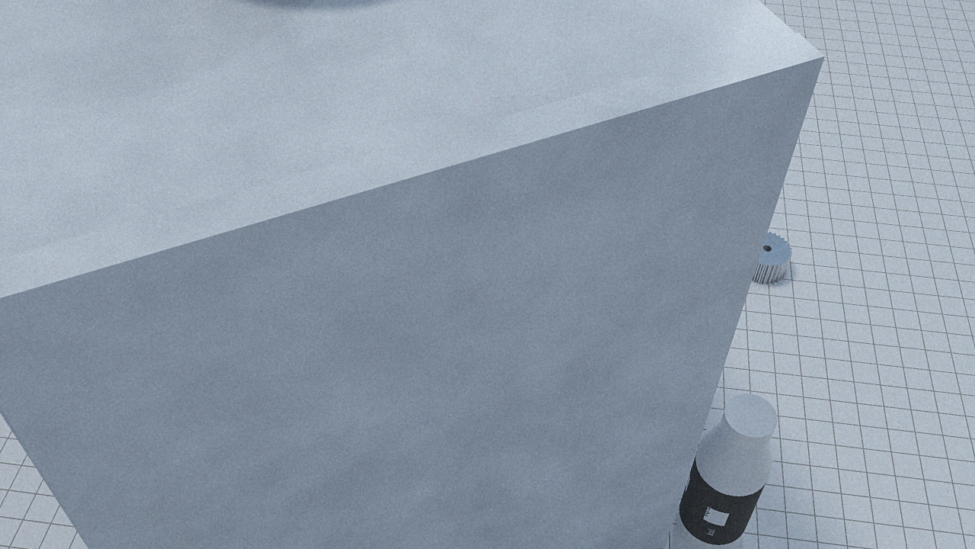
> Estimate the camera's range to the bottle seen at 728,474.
roughly 23 inches
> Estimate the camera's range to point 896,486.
roughly 27 inches
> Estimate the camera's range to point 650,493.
roughly 23 inches
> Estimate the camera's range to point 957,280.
roughly 32 inches
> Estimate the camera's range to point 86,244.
roughly 11 inches
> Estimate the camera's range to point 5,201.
roughly 12 inches
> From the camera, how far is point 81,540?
roughly 25 inches
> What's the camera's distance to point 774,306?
roughly 31 inches
